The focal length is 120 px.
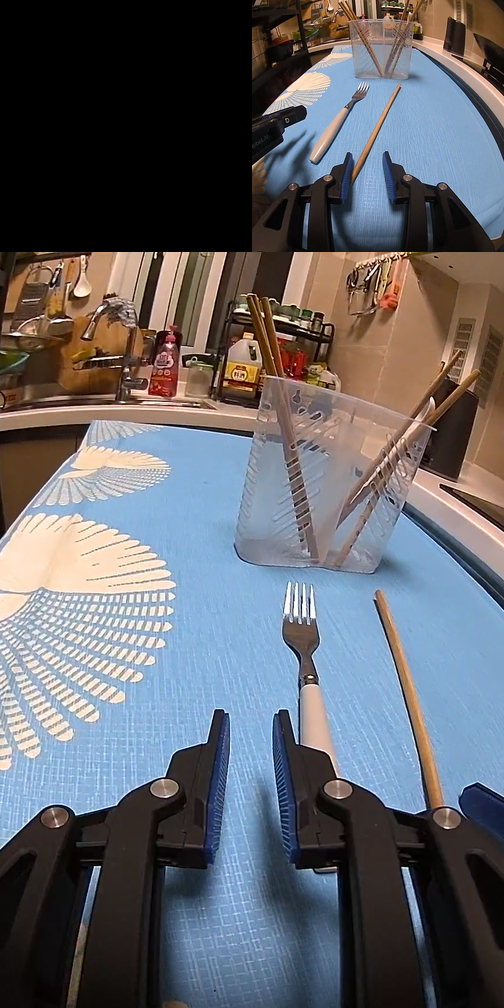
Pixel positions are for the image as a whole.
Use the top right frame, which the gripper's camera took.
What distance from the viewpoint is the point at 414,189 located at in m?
0.068

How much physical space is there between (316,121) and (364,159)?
0.108 metres

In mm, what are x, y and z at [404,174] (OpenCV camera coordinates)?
(22, 38, 88)

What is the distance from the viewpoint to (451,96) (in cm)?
23.7

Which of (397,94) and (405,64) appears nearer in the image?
(397,94)

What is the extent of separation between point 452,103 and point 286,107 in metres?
0.364

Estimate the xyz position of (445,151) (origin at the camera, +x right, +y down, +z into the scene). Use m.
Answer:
(0.092, 0.034, 0.141)

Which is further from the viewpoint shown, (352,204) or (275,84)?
(275,84)

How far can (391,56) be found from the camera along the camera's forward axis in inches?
9.90

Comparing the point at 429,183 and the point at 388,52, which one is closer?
the point at 429,183

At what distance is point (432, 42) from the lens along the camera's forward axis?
766 millimetres

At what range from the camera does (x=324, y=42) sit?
100.0 centimetres

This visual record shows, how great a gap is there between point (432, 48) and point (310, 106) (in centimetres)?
68.4

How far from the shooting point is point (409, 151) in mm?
141

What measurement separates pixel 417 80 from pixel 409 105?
0.124m

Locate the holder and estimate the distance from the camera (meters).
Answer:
(380, 48), 0.238 meters

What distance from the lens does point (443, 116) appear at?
0.188 metres

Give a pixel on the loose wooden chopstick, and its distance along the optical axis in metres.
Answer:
(377, 128), 0.161 metres

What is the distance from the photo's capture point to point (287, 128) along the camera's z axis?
0.538 feet
